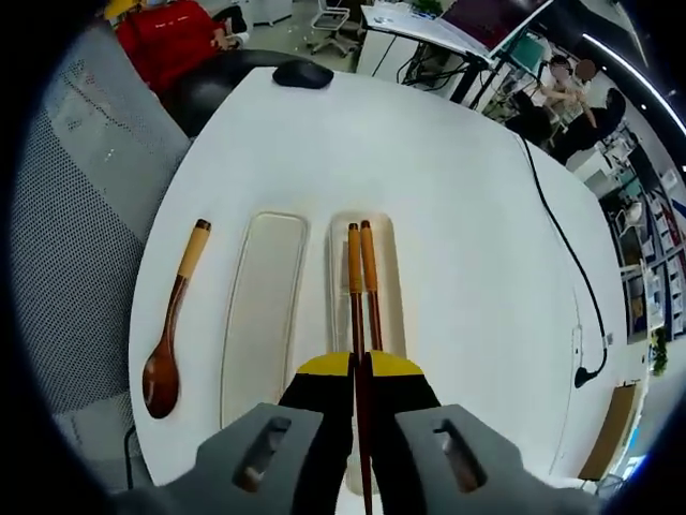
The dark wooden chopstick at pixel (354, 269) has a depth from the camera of 15.5 cm.
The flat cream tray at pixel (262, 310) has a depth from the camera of 16.3 cm.
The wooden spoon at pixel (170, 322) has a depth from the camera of 13.5 cm.
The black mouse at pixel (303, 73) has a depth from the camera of 26.8 cm.
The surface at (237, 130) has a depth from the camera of 22.8 cm.
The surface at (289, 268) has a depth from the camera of 18.0 cm.
